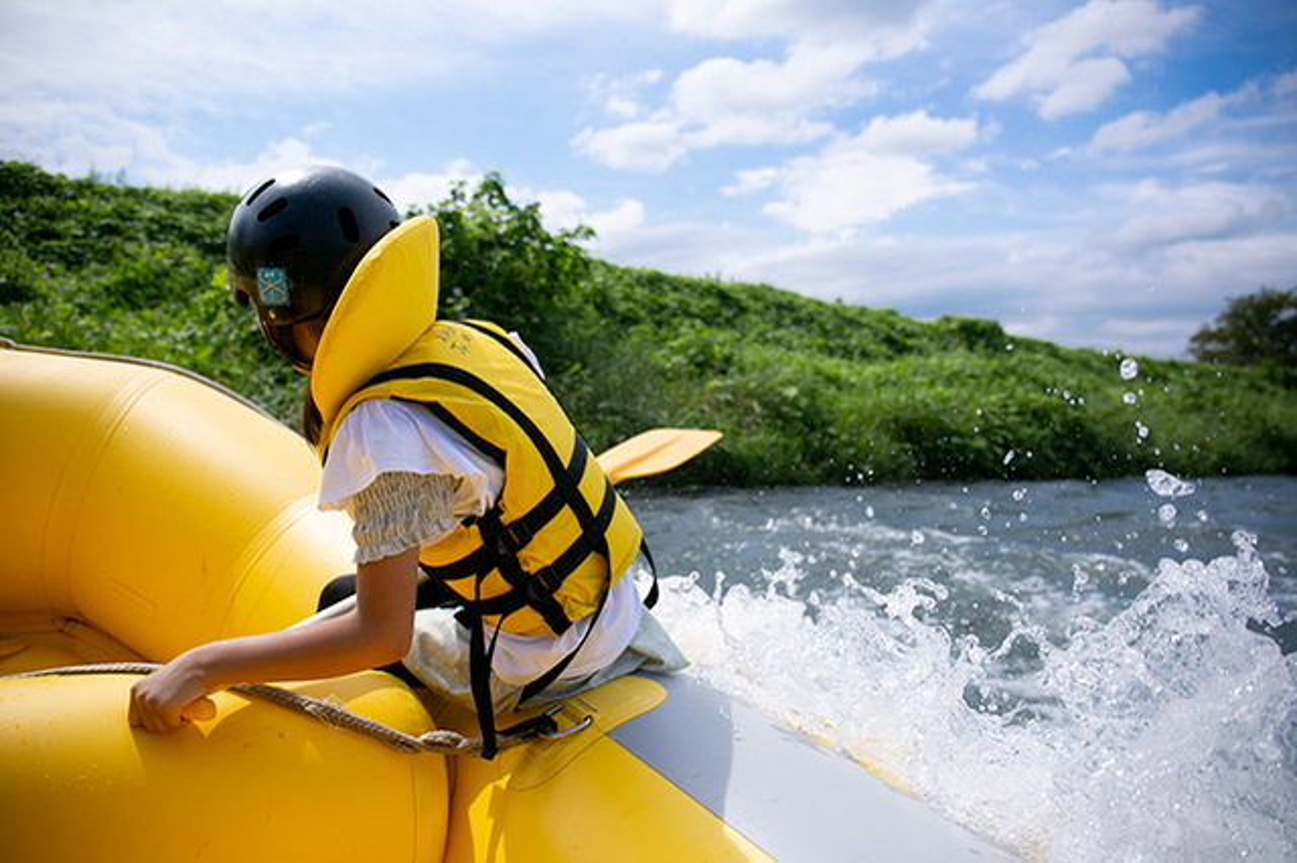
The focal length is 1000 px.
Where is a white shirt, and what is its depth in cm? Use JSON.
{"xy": [475, 493], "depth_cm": 122.8}
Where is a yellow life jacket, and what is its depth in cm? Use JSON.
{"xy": [503, 422], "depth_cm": 125.5}
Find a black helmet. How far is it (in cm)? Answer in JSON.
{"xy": [302, 246], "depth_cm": 132.8}
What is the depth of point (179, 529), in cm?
177.2
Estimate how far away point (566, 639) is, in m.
1.372
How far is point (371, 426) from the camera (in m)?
1.175
